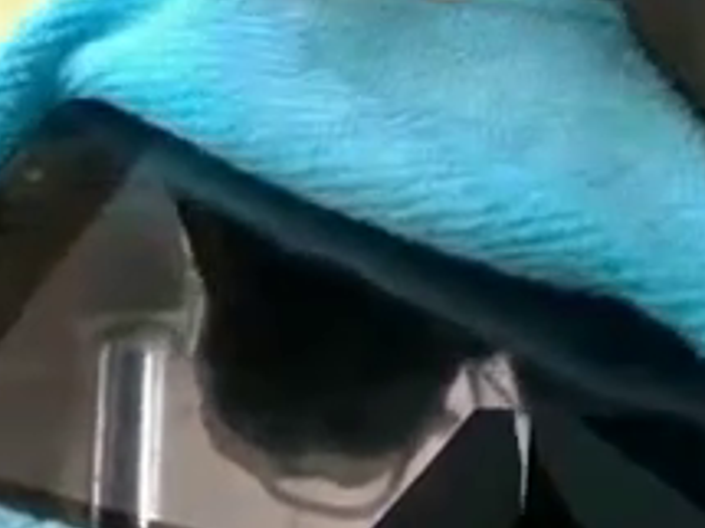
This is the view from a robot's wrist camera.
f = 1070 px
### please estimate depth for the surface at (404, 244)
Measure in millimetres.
Approximately 140 mm.

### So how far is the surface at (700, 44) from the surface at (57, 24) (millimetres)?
Approximately 84 mm.

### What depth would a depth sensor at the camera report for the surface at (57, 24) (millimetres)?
Approximately 147 mm.

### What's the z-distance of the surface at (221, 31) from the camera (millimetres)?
Approximately 141 mm.

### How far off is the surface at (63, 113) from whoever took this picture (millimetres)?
Approximately 152 mm.

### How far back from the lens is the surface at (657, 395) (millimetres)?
Approximately 125 mm.

